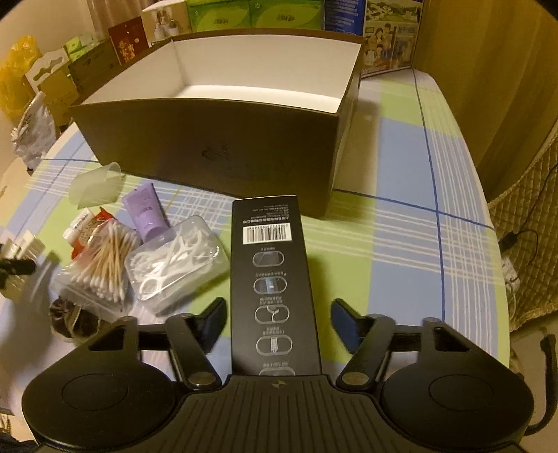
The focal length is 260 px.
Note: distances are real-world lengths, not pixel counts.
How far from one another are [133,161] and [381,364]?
308 mm

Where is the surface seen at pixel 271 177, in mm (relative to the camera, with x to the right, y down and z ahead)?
(-5, -50, 212)

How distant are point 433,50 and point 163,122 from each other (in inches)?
22.50

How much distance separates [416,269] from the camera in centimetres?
20.8

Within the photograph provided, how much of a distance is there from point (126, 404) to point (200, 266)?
15.7cm

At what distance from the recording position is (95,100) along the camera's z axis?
243 mm

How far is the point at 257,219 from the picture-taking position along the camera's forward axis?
0.455ft

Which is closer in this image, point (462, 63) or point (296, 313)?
point (296, 313)

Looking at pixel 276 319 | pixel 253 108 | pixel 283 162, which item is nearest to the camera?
pixel 276 319

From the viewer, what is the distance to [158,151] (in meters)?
0.231

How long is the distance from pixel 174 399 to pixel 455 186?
32.9 centimetres

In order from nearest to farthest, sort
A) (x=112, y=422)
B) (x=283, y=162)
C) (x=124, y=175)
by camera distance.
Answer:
(x=112, y=422) < (x=283, y=162) < (x=124, y=175)

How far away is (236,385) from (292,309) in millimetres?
58

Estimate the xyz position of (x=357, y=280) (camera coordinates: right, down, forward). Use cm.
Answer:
(6.7, 3.6, 20.7)

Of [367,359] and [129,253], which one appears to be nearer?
[367,359]

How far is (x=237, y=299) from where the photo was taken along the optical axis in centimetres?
11.4

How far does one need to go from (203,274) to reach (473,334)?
241mm

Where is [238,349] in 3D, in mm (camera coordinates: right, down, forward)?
(-16, 47, 101)

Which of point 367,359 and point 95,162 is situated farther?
point 95,162

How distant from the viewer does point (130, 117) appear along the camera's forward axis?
0.198m

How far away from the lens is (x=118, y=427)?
1.32 inches

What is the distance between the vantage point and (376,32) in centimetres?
32.0

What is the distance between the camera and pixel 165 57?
32.5cm
